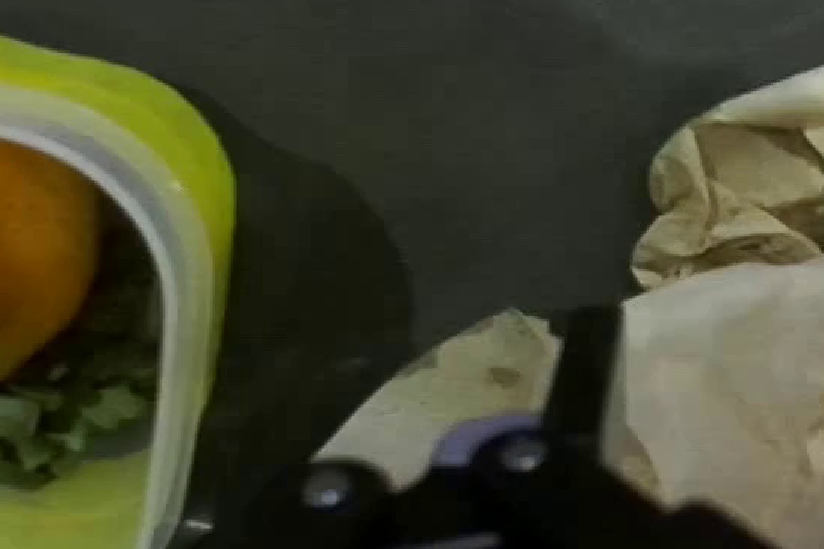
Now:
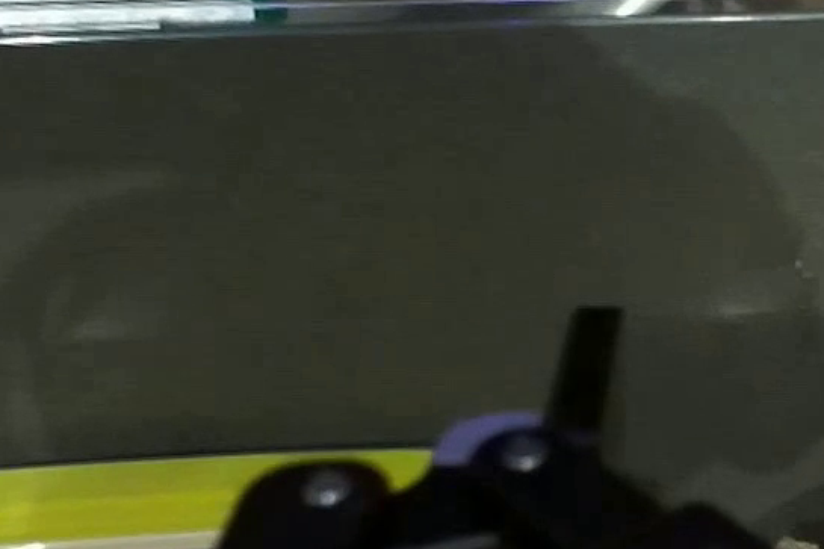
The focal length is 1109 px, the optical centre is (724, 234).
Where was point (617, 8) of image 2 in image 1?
out of view
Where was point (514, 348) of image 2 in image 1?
out of view
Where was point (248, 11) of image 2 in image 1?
out of view
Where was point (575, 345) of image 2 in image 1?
on the gripper
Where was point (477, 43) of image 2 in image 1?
out of view
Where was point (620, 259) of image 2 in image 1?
out of view
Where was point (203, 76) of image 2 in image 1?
out of view
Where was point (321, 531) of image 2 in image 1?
on the gripper
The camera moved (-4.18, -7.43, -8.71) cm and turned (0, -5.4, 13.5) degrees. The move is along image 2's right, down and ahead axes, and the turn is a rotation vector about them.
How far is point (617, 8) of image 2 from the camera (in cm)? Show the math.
In image 1: out of view, so can't triangulate
Depth ≈ 32.2 cm
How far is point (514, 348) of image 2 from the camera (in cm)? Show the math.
In image 1: out of view, so can't triangulate
Depth ≈ 34.1 cm
